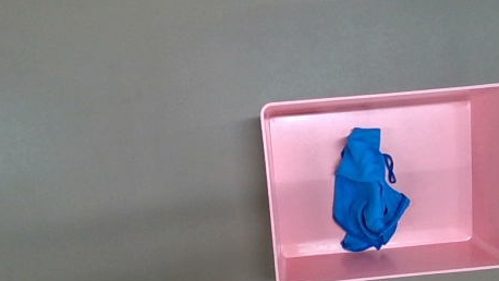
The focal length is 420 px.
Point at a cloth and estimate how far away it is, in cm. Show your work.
Position in the image: (367, 207)
Edges: (371, 129), (371, 246)
Apparent size = 246 - 129 = 117 px
True size: about 17.3 cm
Depth = focal length * true size / apparent size = 420 * 17.3 / 117 = 62.1 cm
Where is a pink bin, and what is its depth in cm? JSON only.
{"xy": [450, 138], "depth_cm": 63.0}
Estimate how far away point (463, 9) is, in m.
0.60
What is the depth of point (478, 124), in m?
0.61
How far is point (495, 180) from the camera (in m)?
0.58
